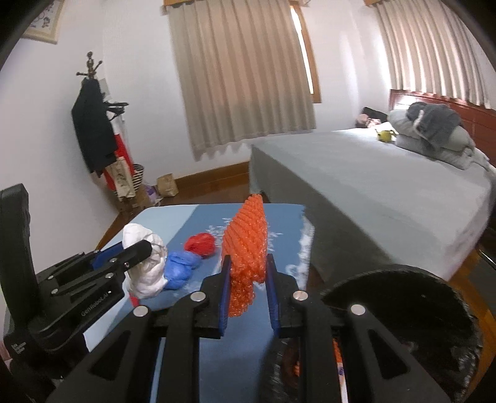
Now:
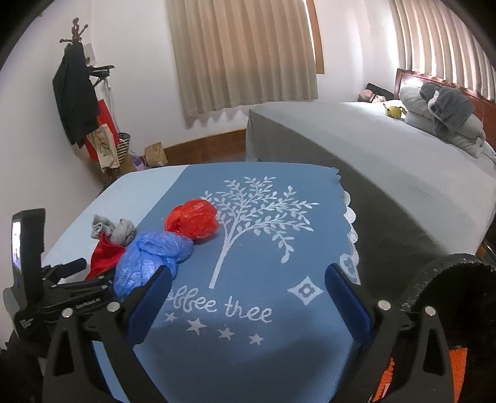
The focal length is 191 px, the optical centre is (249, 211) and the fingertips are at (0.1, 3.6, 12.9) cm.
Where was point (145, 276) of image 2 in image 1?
[174, 276]
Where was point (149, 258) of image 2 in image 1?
[176, 265]
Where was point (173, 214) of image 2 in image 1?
[189, 241]
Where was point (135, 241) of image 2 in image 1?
[168, 255]
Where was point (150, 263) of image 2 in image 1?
[177, 268]
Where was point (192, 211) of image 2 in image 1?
[201, 239]
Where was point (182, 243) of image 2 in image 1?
[195, 258]
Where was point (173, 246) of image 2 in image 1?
[190, 259]
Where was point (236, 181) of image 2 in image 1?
[231, 218]
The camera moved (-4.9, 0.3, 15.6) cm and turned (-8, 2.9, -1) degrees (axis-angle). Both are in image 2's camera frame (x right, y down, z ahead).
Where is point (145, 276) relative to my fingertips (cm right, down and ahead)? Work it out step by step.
In image 1: (174, 276)
Lens distortion: noticeable, but triangulation still works here
Without the rotation = (174, 276) rotated by (8, -2.9, 1) degrees = (165, 247)
Parallax in y = 247 - 276 = -29 px
Pixels from centre = 247 - 211 = 36 px
Depth = (focal length * move down - pixels from centre * move ahead) / parallax = (191 * 0.3 - 36 * 15.6) / (-29) = (57.3 - 561.6) / (-29) = -504.3 / (-29) = 17.4 cm
Right of the camera ~ -11.0 cm
Down from the camera ~ 7.0 cm
From the fingertips = (right, down, depth) - fingertips = (-11.0, 7.0, 17.4) - (0.1, 3.6, 12.9) = (-11.1, 3.4, 4.5) cm
Is that point where the fingertips would close? no
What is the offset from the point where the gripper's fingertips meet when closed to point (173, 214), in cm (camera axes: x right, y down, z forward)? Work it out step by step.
In image 1: (189, 241)
Lens distortion: small
Without the rotation = (189, 241) rotated by (8, -2.9, 1) degrees = (179, 213)
Parallax in x = 179 - 173 = 6 px, too small to triangulate
Depth by eye ~ 22.5 cm
Right of the camera ~ -9.4 cm
Down from the camera ~ 0.4 cm
From the fingertips = (right, down, depth) - fingertips = (-9.4, 0.4, 22.5) - (0.1, 3.6, 12.9) = (-9.5, -3.2, 9.6) cm
Is that point where the fingertips would close? no
